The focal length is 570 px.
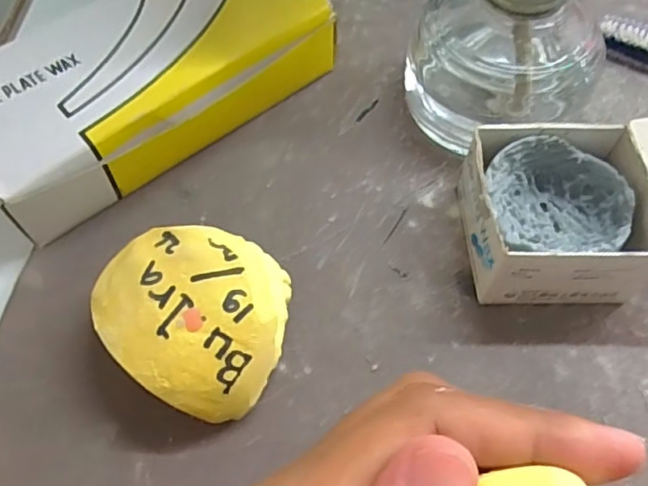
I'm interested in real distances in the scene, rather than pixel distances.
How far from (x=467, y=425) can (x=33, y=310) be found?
0.158 m

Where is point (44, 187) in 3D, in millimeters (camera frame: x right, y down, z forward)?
(-97, -19, 197)

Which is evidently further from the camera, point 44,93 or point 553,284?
point 44,93

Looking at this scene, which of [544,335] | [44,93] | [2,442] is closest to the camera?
[2,442]

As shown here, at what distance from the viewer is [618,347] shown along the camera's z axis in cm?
19.6

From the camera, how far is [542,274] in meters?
0.183

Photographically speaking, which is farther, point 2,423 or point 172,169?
point 172,169

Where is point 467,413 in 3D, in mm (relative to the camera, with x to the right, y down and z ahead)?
(29, 34, 115)

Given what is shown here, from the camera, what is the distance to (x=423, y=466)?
0.103 metres

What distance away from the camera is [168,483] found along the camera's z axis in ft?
0.573

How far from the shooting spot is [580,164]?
20.8 cm

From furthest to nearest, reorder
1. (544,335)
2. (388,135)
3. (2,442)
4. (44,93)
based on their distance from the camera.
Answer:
1. (388,135)
2. (44,93)
3. (544,335)
4. (2,442)

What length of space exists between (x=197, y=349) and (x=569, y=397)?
0.398 ft

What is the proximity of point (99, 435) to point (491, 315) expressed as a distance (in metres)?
0.138

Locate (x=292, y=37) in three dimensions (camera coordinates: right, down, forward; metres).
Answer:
(-0.013, -0.084, 0.232)

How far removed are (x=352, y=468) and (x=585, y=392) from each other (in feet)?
0.369

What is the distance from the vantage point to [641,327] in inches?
7.83

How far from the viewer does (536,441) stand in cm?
11.3

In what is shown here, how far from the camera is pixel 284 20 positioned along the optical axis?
0.232 metres

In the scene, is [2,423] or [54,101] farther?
[54,101]

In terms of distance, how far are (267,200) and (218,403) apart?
3.47 inches

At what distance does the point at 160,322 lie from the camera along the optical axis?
0.551 feet

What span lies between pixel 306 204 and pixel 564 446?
13.8cm
